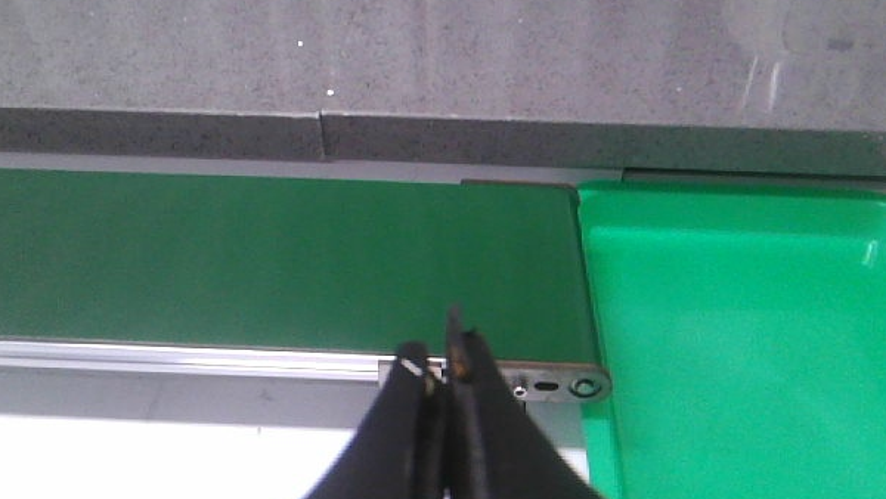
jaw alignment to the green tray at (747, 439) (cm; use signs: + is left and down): (-17.9, +20.9)
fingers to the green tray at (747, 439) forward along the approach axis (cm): 25.2
